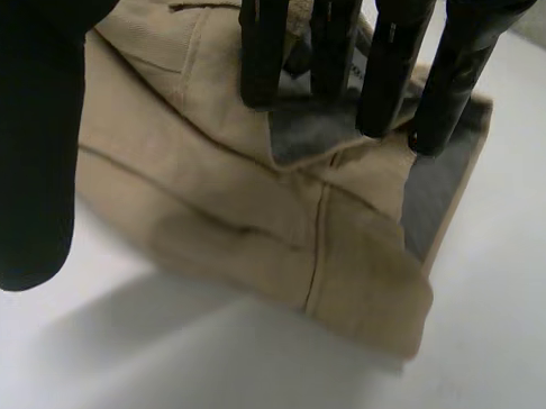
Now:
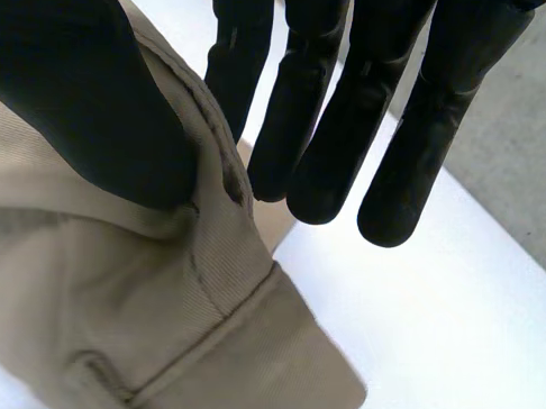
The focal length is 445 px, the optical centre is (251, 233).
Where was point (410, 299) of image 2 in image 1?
out of view
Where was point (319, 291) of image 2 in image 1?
[537, 197]
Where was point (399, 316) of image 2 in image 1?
out of view
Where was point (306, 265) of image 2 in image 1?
[506, 173]
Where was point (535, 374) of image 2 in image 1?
out of view
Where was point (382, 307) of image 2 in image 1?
out of view
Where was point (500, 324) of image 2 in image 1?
out of view
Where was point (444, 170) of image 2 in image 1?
out of view
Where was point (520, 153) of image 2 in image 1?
out of view
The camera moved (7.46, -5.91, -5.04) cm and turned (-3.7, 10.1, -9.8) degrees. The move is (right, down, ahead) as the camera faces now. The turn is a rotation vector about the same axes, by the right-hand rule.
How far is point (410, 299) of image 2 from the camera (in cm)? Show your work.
Same point in image 1: out of view, so can't triangulate
Estimated depth ≈ 38.9 cm
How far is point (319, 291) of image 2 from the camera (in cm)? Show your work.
Same point in image 1: (537, 197)
Lens distortion: small
Without the rotation = (537, 197) rotated by (3.7, -10.1, 9.8) degrees = (442, 211)
Disparity in x = 442 − 319 = 123 px
Pixels from centre = 442 − 251 = 191 px
Depth = (focal length × move right − pixels from centre × move ahead) ÷ disparity = (445 × 7.46 − 191 × (-5.04)) ÷ 123 = (3319.7 − (-962.64)) ÷ 123 = 4282.34 ÷ 123 = 34.8 cm
